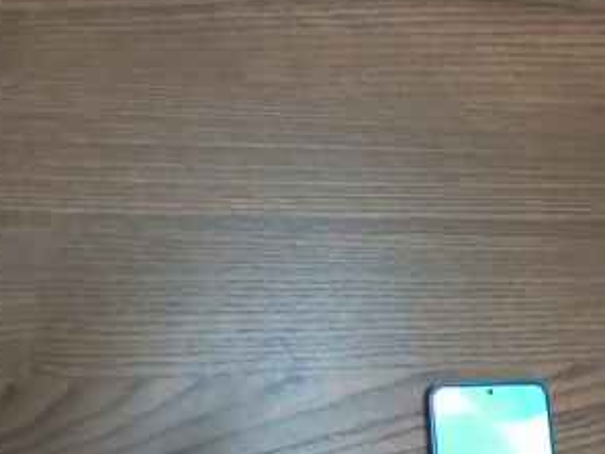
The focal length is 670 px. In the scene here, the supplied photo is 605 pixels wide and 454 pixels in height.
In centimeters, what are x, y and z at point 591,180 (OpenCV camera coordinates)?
(19.6, -3.1, 44.5)

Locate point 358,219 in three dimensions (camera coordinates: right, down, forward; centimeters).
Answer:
(3.4, -0.4, 40.1)

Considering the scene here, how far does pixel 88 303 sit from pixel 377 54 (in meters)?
0.24

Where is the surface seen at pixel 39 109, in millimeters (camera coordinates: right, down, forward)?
(-146, -65, 380)

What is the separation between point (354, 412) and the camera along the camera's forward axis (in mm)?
366

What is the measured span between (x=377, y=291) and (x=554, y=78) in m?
0.21

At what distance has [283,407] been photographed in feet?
1.18

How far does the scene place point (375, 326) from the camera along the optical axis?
0.38 meters

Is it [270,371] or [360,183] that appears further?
[360,183]

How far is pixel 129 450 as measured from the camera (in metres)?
0.34

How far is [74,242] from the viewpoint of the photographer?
36.2 cm

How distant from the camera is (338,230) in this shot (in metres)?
0.40

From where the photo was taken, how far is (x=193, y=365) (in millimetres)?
356

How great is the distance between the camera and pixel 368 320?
38.3cm

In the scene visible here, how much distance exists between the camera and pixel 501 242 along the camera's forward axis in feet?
1.37

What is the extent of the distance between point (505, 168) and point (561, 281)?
3.19 inches

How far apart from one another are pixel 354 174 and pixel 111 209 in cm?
14.4

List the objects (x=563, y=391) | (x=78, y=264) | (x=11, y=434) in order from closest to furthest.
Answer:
(x=11, y=434) < (x=78, y=264) < (x=563, y=391)

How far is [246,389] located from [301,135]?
0.15 meters

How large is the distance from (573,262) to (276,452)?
0.23 meters

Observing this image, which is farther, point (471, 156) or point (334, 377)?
point (471, 156)

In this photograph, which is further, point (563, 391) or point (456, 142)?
point (456, 142)

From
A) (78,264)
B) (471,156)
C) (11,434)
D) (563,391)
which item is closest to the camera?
(11,434)
